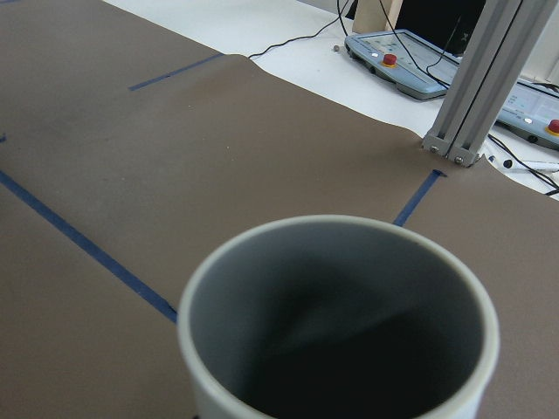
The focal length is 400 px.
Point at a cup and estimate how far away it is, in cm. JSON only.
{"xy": [317, 316], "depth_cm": 15.4}
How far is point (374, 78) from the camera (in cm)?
91.9
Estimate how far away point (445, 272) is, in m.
0.123
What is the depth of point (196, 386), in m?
0.095
